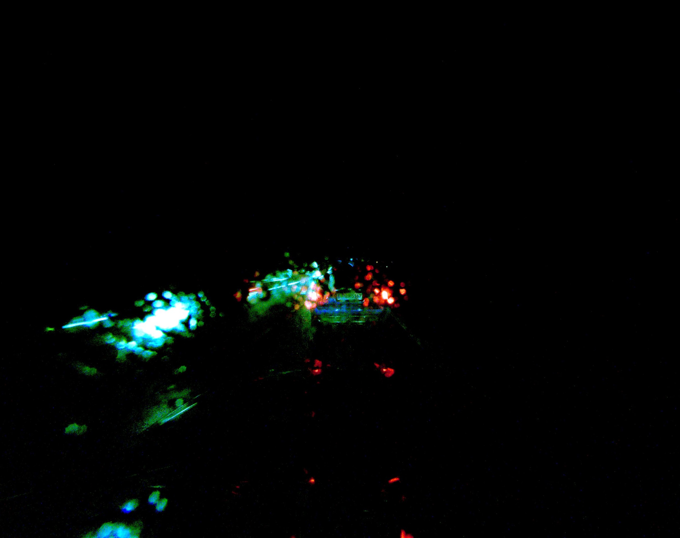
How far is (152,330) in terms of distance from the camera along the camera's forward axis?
497cm

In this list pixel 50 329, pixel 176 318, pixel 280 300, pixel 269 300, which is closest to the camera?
pixel 176 318

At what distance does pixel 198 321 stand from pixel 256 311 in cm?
302

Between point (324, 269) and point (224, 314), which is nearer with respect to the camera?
point (324, 269)

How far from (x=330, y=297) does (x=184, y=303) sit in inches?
118

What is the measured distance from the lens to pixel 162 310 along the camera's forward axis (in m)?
5.07

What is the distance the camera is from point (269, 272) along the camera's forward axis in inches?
1928

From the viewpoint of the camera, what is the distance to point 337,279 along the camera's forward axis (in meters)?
5.42

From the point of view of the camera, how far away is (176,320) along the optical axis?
16.7 ft

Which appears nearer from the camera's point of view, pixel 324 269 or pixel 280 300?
pixel 324 269

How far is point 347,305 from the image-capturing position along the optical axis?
5367mm

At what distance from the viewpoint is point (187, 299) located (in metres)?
5.36

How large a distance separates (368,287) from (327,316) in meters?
1.05

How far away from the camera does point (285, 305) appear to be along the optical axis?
10.6 meters

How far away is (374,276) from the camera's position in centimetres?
548

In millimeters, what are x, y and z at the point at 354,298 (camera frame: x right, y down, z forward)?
(215, 650, 5436)

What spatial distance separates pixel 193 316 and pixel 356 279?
347cm

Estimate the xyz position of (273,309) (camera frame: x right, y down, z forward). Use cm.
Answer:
(-269, 155, 957)

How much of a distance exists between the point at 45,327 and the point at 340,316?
6557 millimetres

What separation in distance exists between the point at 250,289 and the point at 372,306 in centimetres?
425

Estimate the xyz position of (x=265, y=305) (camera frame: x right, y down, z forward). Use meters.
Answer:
(-3.09, 1.46, 9.94)

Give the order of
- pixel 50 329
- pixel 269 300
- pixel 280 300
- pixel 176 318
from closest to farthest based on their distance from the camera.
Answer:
pixel 176 318, pixel 50 329, pixel 269 300, pixel 280 300

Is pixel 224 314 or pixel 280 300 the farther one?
pixel 280 300
